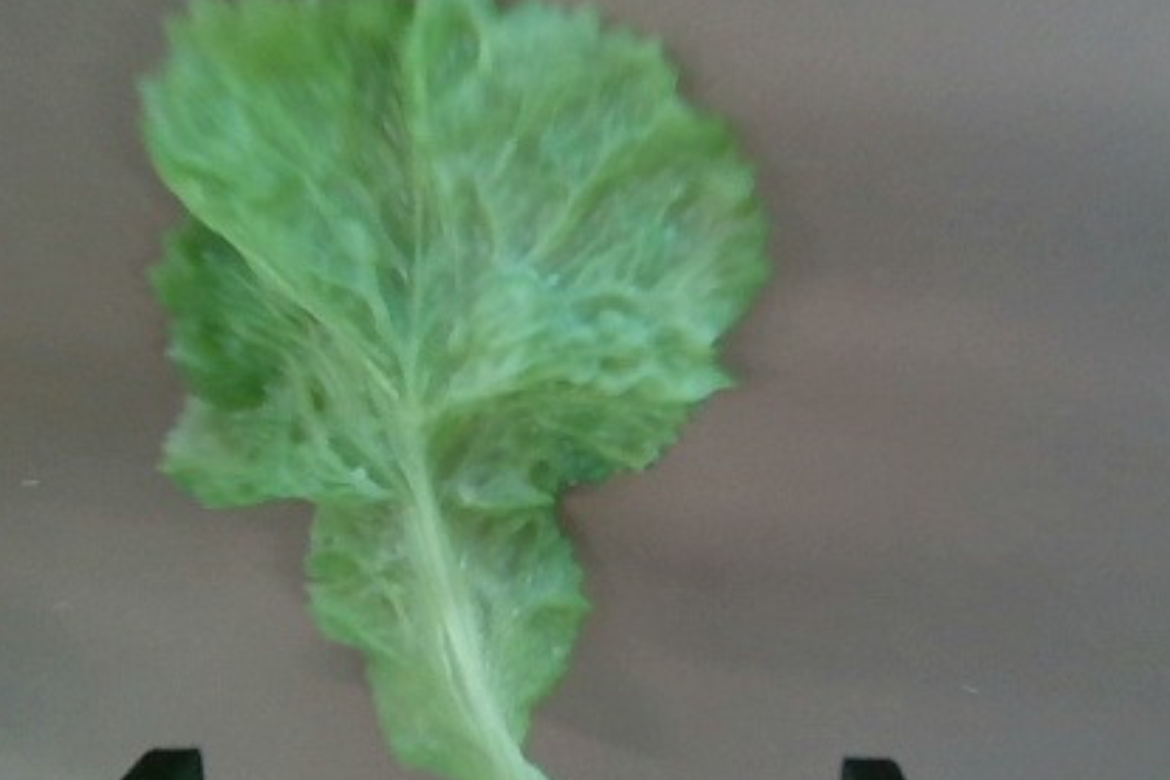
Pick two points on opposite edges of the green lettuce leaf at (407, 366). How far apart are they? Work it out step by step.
Physical size ≈ 10.7 cm
Endpoints: (155, 273), (656, 458)
Size in pixels = √((656 − 155)² + (458 − 273)²) = 534 px
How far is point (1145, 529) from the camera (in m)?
0.237
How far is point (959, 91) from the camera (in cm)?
20.0
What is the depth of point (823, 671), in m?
0.256
